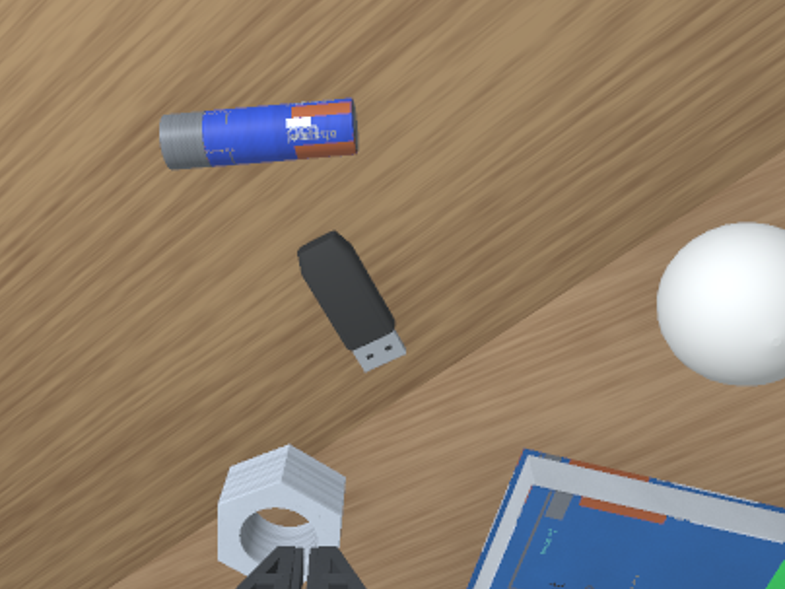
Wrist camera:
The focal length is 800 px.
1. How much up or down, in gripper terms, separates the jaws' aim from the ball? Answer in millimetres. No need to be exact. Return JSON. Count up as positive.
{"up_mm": 14}
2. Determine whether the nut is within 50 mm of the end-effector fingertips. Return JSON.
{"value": false}
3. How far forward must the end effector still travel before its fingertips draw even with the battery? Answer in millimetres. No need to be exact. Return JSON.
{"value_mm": 100}
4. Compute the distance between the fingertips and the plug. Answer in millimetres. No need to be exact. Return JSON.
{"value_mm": 104}
